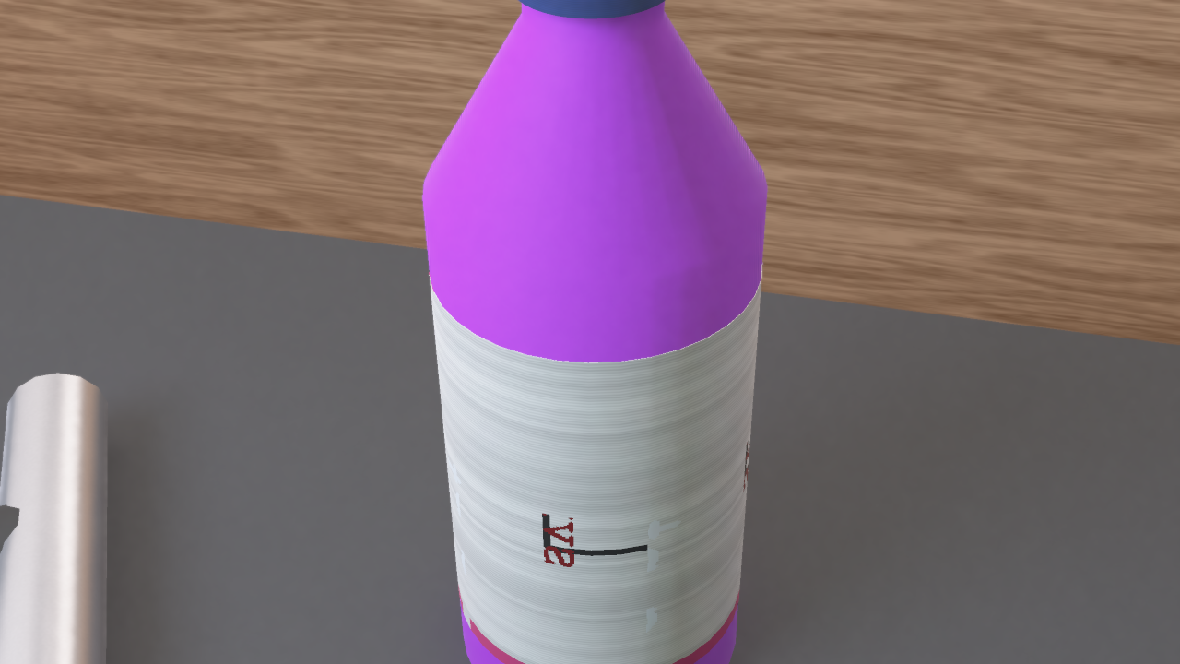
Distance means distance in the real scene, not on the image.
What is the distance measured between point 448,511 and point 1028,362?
182 mm

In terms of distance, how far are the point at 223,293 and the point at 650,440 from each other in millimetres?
236

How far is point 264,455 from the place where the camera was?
42.0 centimetres

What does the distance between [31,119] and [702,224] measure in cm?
74.3

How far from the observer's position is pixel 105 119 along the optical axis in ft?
2.94

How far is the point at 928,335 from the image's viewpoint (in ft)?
1.51

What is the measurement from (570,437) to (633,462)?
0.01 metres

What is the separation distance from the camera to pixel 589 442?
0.29m

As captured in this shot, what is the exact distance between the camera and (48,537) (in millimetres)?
357

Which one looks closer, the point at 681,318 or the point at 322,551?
the point at 681,318

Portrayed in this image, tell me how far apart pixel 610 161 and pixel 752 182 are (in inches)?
1.35

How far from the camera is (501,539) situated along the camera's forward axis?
1.030 ft

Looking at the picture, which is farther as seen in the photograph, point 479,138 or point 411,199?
point 411,199

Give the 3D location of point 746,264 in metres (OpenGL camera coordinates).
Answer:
(0.030, 0.013, -0.282)

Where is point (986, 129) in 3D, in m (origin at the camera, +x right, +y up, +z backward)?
(0.204, 0.104, -0.763)

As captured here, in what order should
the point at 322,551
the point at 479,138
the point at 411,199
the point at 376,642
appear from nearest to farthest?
the point at 479,138, the point at 376,642, the point at 322,551, the point at 411,199

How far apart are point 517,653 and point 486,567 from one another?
0.077ft

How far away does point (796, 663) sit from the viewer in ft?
1.17

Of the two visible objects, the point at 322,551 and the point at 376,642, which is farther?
the point at 322,551

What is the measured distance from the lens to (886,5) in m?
0.74

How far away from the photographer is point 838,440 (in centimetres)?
42.2

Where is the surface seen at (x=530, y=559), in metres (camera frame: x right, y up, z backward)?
(-0.013, -0.048, -0.312)

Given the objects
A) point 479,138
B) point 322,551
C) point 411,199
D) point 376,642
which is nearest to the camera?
point 479,138
